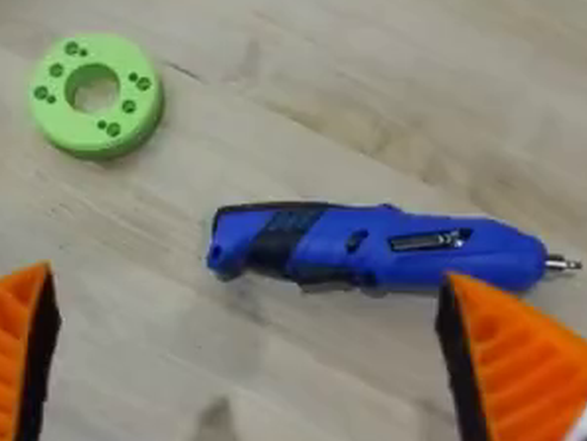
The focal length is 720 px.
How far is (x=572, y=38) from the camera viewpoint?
0.532 m

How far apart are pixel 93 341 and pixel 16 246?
8.3cm

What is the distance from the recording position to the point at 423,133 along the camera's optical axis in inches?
19.82

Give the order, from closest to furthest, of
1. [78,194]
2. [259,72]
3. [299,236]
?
[299,236]
[78,194]
[259,72]

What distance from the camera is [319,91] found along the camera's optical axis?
51.0 cm

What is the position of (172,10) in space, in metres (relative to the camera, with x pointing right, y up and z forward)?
(-0.088, 0.151, 0.526)

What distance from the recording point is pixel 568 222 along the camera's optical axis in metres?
0.487

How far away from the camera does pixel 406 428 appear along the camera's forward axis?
1.441 ft

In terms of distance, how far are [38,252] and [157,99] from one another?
0.128 meters

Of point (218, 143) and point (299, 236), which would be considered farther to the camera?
point (218, 143)

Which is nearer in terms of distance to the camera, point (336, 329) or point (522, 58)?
point (336, 329)

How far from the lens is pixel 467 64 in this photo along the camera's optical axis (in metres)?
0.522

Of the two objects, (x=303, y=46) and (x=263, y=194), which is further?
(x=303, y=46)

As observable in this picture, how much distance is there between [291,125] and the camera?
0.501 meters

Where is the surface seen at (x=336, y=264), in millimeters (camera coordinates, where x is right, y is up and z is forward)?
(25, -26, 434)

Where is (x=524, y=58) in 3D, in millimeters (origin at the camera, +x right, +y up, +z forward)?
(161, 113, 525)

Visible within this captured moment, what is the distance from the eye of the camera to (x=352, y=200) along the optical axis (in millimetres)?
486

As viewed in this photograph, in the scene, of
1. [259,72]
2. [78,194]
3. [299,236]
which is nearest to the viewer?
[299,236]

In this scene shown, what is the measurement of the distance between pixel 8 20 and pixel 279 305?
0.286 meters

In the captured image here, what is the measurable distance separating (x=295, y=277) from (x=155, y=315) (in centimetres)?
9.3

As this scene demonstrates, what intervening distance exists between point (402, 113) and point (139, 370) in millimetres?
247

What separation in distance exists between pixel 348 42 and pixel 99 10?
18.1 centimetres

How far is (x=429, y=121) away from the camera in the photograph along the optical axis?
50.6cm
